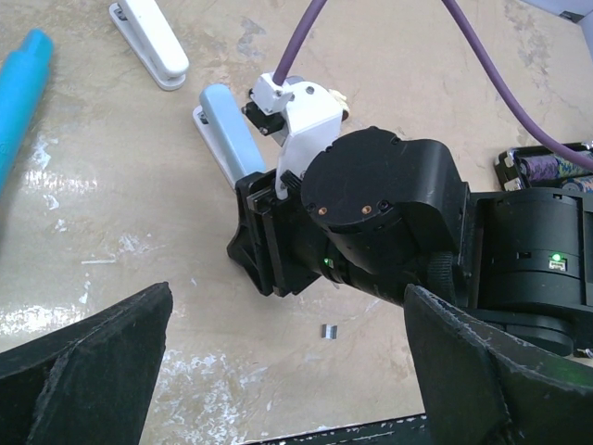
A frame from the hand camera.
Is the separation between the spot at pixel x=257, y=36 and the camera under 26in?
Yep

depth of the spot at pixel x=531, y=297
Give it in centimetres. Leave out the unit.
18.0

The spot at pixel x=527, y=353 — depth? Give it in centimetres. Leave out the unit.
8.1

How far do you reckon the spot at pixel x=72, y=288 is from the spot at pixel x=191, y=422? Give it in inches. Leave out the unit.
5.9

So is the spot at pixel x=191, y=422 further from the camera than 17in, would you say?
Nope

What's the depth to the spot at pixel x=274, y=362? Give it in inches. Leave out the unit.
14.8

